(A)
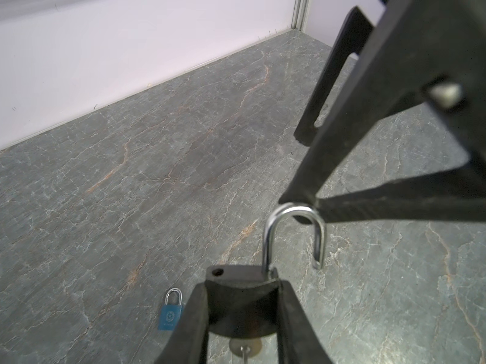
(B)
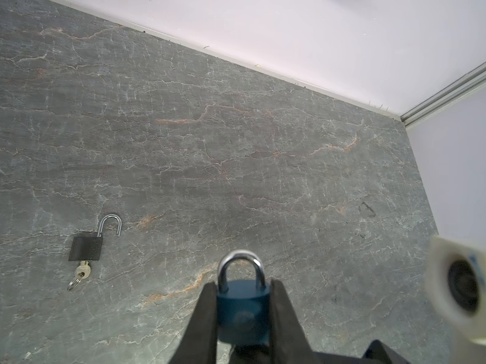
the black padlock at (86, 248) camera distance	26 centimetres.
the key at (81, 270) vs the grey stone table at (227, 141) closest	The key.
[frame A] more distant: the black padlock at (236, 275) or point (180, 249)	Point (180, 249).
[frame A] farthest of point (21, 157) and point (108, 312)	Point (21, 157).
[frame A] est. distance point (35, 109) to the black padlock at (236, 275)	55 centimetres.
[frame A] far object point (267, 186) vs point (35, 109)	Point (35, 109).
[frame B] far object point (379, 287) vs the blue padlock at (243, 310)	Point (379, 287).
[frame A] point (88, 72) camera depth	43 centimetres.
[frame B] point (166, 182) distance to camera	33 centimetres.
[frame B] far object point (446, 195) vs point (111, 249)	Point (446, 195).
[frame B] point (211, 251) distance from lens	32 centimetres.
